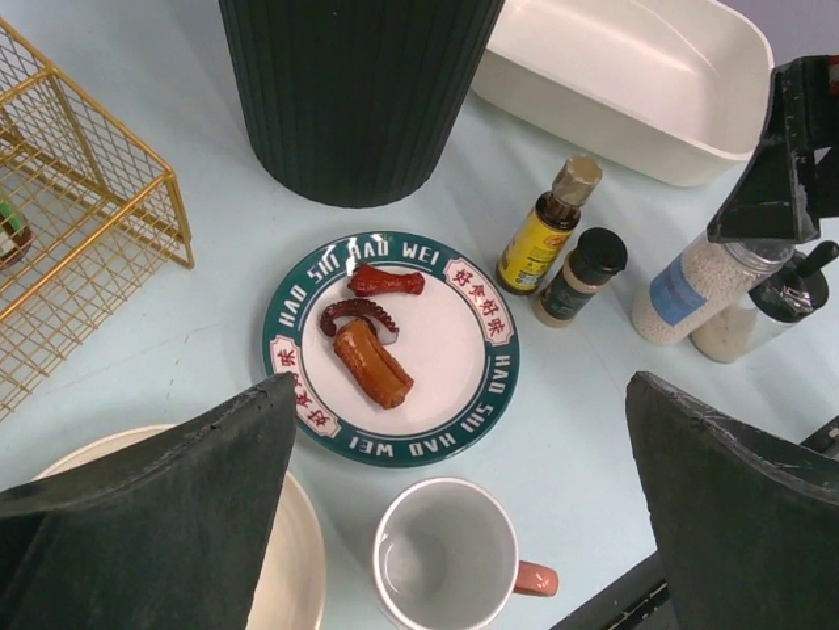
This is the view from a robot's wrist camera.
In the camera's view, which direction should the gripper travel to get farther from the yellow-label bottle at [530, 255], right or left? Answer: Left
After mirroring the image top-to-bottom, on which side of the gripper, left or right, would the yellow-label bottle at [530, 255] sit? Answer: Right
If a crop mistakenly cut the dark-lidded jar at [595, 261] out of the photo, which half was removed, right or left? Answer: Right
